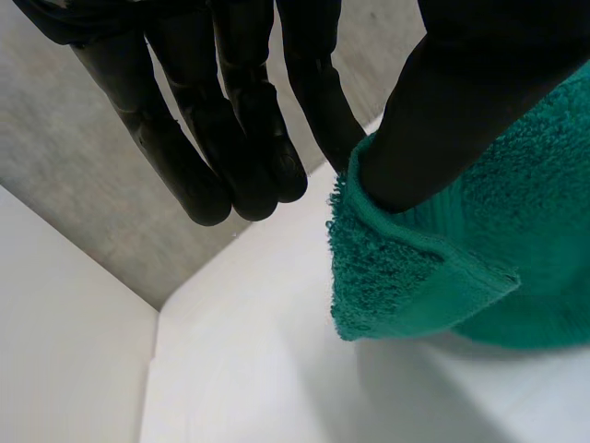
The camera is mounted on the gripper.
> Does the spot at pixel <105, 335> lie farther from the camera than the spot at pixel <365, 53>? Reply YES or NO.
NO
> What distance separates the spot at pixel <192, 342> from the camera? No need to be exact. Write numbers in words.
Fifty-one centimetres
> What's the distance between the spot at pixel <365, 53> and the spot at pixel <142, 377>? No need to be exact. Write numbers in words.
Sixty-six centimetres
